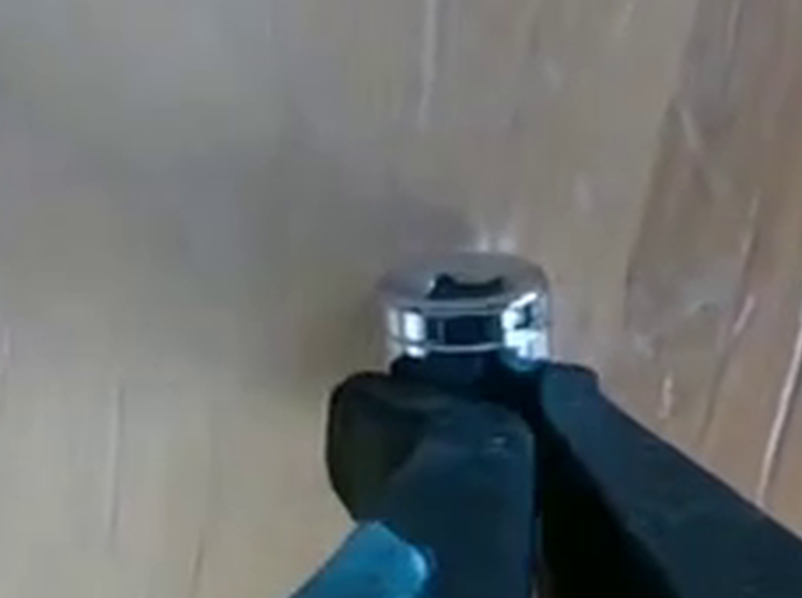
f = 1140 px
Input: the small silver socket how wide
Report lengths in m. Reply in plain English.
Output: The small silver socket: about 0.016 m.
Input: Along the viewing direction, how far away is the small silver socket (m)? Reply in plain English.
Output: Estimated at 0.105 m.
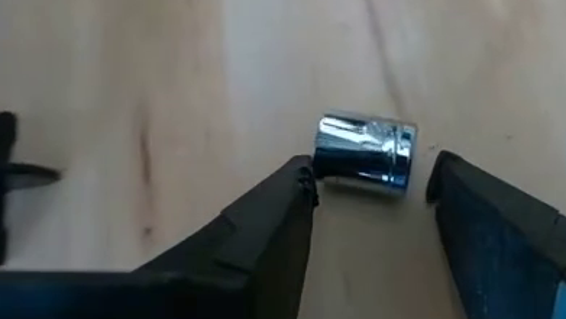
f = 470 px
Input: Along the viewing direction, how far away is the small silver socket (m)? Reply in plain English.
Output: Estimated at 0.100 m.
